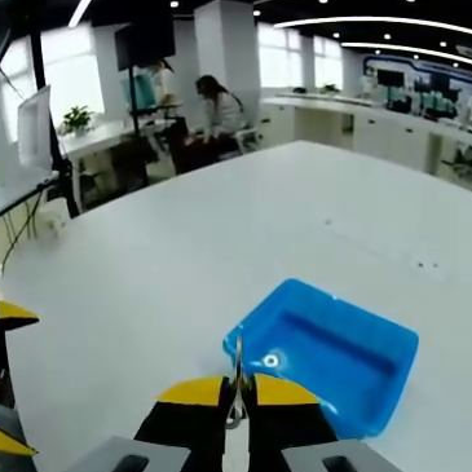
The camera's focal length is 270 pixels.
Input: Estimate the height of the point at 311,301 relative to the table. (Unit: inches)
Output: 1.4 inches.
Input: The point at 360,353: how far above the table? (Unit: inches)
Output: 0.0 inches.
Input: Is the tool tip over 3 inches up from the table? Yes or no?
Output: Yes.
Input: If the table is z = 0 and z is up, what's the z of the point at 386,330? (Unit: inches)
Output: 1.7 inches.
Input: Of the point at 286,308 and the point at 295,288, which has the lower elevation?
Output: The point at 286,308.
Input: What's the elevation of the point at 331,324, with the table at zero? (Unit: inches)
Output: 0.7 inches.
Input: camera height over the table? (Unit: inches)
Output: 10.3 inches.
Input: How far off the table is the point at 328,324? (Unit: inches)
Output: 0.6 inches.
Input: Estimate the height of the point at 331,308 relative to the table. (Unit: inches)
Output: 1.6 inches.
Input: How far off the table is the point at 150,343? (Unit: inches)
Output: 0.0 inches.
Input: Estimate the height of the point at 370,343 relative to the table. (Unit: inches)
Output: 0.6 inches.
